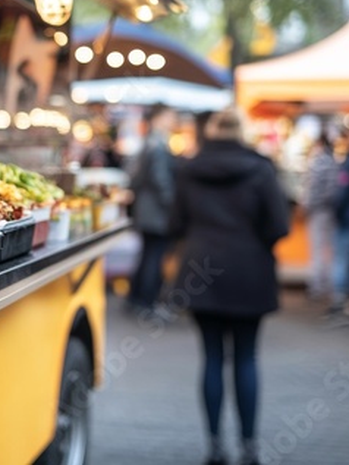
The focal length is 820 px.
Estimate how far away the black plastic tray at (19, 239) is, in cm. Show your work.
Edge pixels: (32, 216), (0, 263)
Real span ≈ 21.2 cm
Span in pixels = √((32 - 0)² + (263 - 216)²) = 57 px
Depth = focal length · real span / span in pixels = 820 · 21.2 / 57 = 305.0 cm
